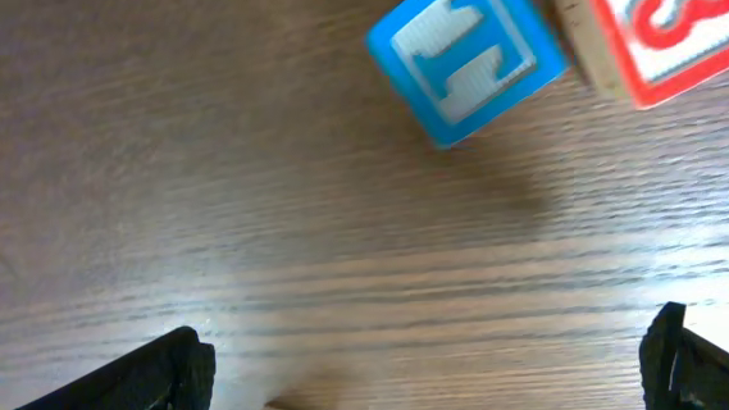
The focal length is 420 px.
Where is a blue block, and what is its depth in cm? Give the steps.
Pixel: (464, 53)
Edge pixels: (397, 91), (529, 3)
Size in pixels = √((529 - 397)² + (91 - 3)²) = 159 px
Physical size ≈ 3.1 cm
Distance = focal length × physical size / size in pixels = 420 × 3.1 / 159 = 8.2 cm
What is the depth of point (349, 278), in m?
0.143
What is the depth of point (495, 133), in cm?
11.9
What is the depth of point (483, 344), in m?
0.145
